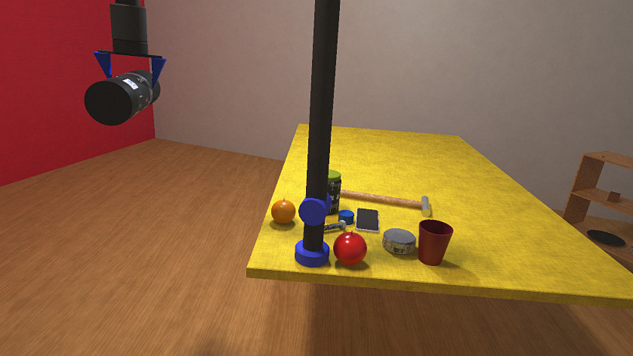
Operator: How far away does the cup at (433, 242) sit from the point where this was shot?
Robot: It's roughly 35.2 in from the lens.
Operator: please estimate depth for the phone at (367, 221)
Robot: I'd estimate 43.7 in.
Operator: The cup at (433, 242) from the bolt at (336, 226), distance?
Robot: Best guess: 10.7 in.
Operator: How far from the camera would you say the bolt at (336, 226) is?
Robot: 41.4 in from the camera.
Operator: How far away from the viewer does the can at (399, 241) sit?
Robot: 37.7 in or so.
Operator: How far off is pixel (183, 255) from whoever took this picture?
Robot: Looks like 84.6 in.
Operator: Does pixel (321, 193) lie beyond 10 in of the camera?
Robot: Yep
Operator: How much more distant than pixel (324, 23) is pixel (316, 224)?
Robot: About 5.3 in further away.
